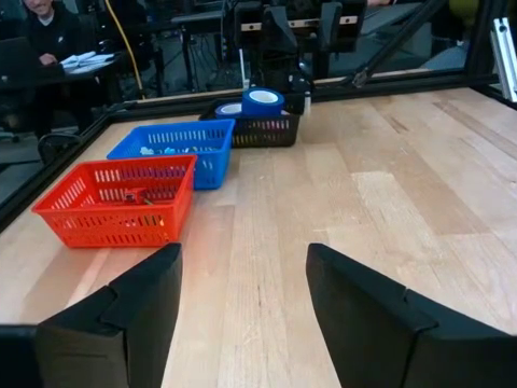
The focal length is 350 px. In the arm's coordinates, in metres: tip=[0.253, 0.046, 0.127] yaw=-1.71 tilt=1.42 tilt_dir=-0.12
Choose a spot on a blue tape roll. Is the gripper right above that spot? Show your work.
Blue tape roll: at (264, 101)
Where the gripper would land: below the image
Gap right in the image ≈ 0.060 m
Gap up in the image ≈ 0.439 m
Image right, in the arm's axes = (cos(yaw), sin(yaw)) = (cos(-1.71), sin(-1.71)) = (-0.139, -0.990)
Image up, in the arm's axes = (-sin(yaw), cos(yaw)) = (0.990, -0.139)
Move = gap right · image right + gap up · image up = 0.060 · (-0.139, -0.990) + 0.439 · (0.990, -0.139) = (0.426, -0.120) m
Target = tip + move = (0.253, 0.046) + (0.426, -0.120) = (0.679, -0.074) m
Distance to move = √(0.426² + (-0.120)²) = 0.443 m
Lined up (within 0.02 m)? 0.443 ≥ 0.02, so no
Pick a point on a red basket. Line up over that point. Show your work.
Red basket: at (94, 220)
Where the gripper would land: below the image
Gap right in the image ≈ -0.140 m
Gap up in the image ≈ 0.204 m
Image right, in the arm's axes = (cos(yaw), sin(yaw)) = (cos(-1.71), sin(-1.71)) = (-0.139, -0.990)
Image up, in the arm's axes = (-sin(yaw), cos(yaw)) = (0.990, -0.139)
Move = gap right · image right + gap up · image up = -0.140 · (-0.139, -0.990) + 0.204 · (0.990, -0.139) = (0.221, 0.110) m
Target = tip + move = (0.253, 0.046) + (0.221, 0.110) = (0.474, 0.156) m
Distance to move = √(0.221² + 0.110²) = 0.247 m
Lined up already (within 0.02 m)? 0.247 ≥ 0.02, so no
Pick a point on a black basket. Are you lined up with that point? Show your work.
Black basket: at (259, 130)
Where the gripper would land: below the image
Gap right in the image ≈ 0.048 m
Gap up in the image ≈ 0.418 m
Image right, in the arm's axes = (cos(yaw), sin(yaw)) = (cos(-1.71), sin(-1.71)) = (-0.139, -0.990)
Image up, in the arm's axes = (-sin(yaw), cos(yaw)) = (0.990, -0.139)
Move = gap right · image right + gap up · image up = 0.048 · (-0.139, -0.990) + 0.418 · (0.990, -0.139) = (0.407, -0.106) m
Target = tip + move = (0.253, 0.046) + (0.407, -0.106) = (0.660, -0.060) m
Distance to move = √(0.407² + (-0.106)²) = 0.421 m
Lined up (within 0.02 m)? 0.421 ≥ 0.02, so no
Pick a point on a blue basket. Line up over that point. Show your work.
Blue basket: at (204, 136)
Where the gripper would land: below the image
Gap right in the image ≈ -0.035 m
Gap up in the image ≈ 0.405 m
Image right, in the arm's axes = (cos(yaw), sin(yaw)) = (cos(-1.71), sin(-1.71)) = (-0.139, -0.990)
Image up, in the arm's axes = (-sin(yaw), cos(yaw)) = (0.990, -0.139)
Move = gap right · image right + gap up · image up = -0.035 · (-0.139, -0.990) + 0.405 · (0.990, -0.139) = (0.406, -0.022) m
Target = tip + move = (0.253, 0.046) + (0.406, -0.022) = (0.659, 0.024) m
Distance to move = √(0.406² + (-0.022)²) = 0.407 m
Lined up already (within 0.02 m)? 0.407 ≥ 0.02, so no
